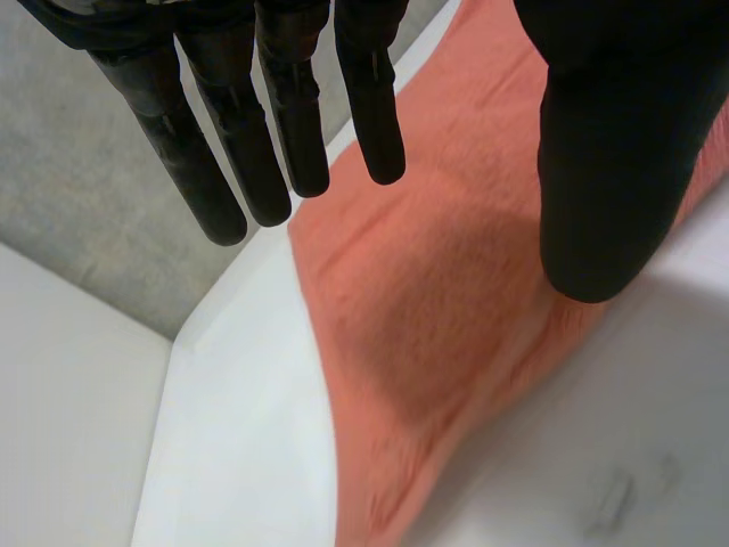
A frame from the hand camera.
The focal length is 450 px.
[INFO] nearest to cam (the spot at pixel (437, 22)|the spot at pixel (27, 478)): the spot at pixel (27, 478)
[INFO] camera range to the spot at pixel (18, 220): 54.5 centimetres
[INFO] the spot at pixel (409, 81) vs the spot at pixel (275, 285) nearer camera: the spot at pixel (275, 285)
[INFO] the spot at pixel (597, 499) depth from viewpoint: 10.8 centimetres
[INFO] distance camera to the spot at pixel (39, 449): 34.3 centimetres
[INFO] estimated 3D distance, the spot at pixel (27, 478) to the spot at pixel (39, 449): 2.7 centimetres
